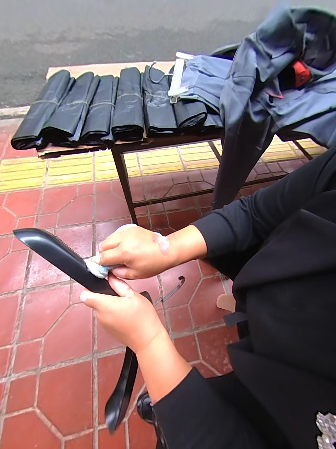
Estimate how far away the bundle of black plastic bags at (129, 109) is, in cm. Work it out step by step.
Endpoints: (127, 68), (127, 141)
Actual span ≈ 23.3 cm
Span in pixels = 141 - 68 = 73 px
Focal length ≈ 170 px
Distance from the camera = focal length * actual span / span in pixels = 170 * 23.3 / 73 = 54.3 cm
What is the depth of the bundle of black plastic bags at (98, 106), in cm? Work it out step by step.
Endpoints: (101, 76), (95, 144)
Actual span ≈ 21.6 cm
Span in pixels = sqrt((101 - 95)^2 + (144 - 76)^2) = 68 px
Distance from the camera = focal length * actual span / span in pixels = 170 * 21.6 / 68 = 54.0 cm
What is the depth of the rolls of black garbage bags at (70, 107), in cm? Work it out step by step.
Endpoints: (98, 76), (53, 143)
Actual span ≈ 24.5 cm
Span in pixels = sqrt((98 - 53)^2 + (143 - 76)^2) = 81 px
Distance from the camera = focal length * actual span / span in pixels = 170 * 24.5 / 81 = 51.4 cm
